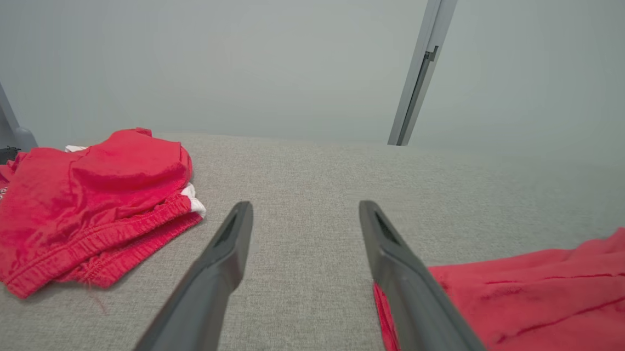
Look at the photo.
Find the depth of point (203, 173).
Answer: Roughly 0.306 metres from the viewpoint.
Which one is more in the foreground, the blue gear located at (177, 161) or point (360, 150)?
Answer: The camera can't see the blue gear from here.
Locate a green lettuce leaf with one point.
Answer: There isn't a green lettuce leaf in this view.
